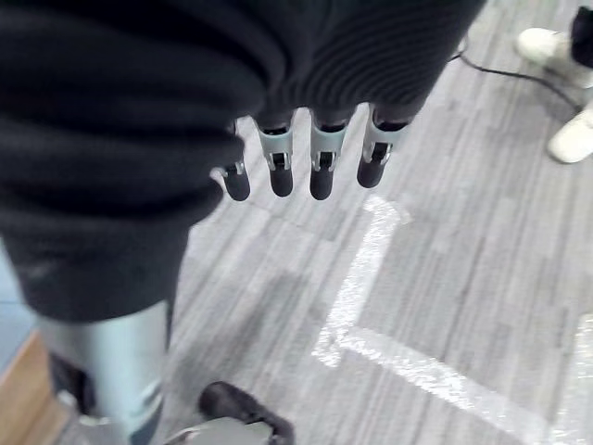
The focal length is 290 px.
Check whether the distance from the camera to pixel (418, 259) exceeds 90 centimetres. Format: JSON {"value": false}
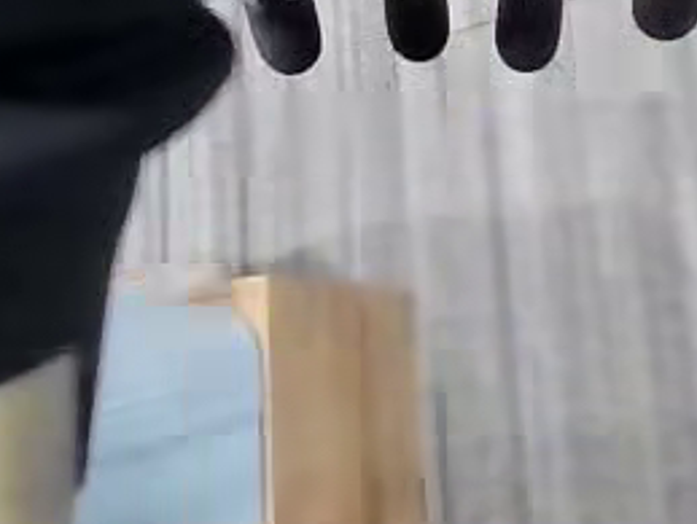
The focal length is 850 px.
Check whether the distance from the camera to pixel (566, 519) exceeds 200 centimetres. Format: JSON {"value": false}
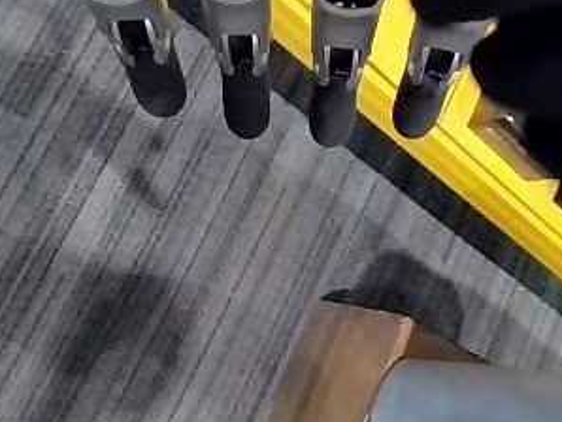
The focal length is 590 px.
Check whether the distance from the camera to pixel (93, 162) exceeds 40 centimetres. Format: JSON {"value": true}
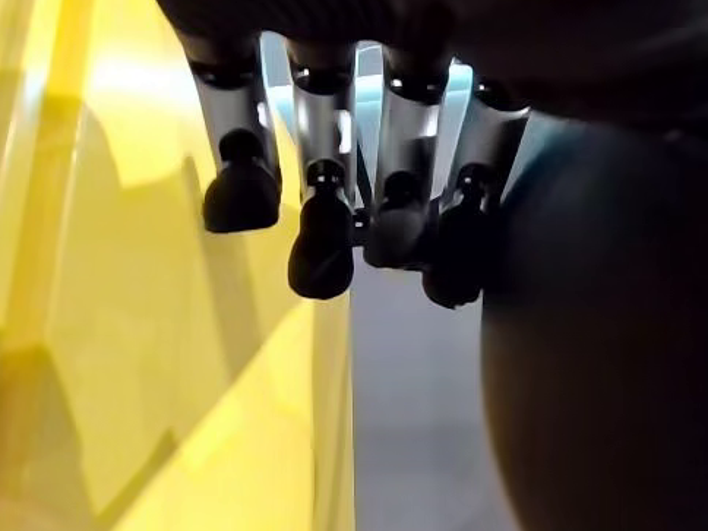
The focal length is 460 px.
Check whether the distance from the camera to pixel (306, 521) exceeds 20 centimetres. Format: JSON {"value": true}
